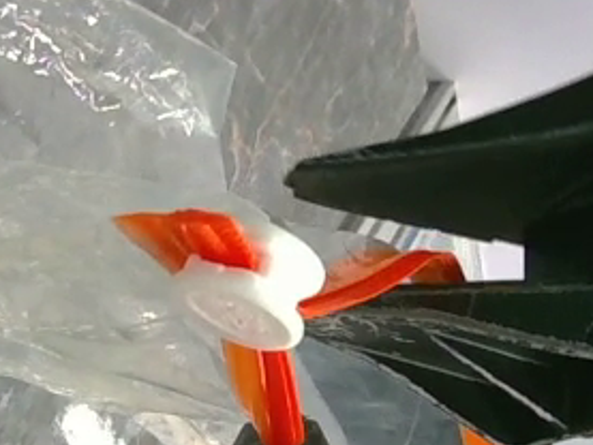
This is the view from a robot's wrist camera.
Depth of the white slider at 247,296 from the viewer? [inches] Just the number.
5
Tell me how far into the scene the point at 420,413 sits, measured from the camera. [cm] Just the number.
48
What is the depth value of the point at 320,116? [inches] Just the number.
20
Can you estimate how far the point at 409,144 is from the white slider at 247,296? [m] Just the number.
0.09
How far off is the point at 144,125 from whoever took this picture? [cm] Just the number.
37
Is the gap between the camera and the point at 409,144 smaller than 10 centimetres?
No.
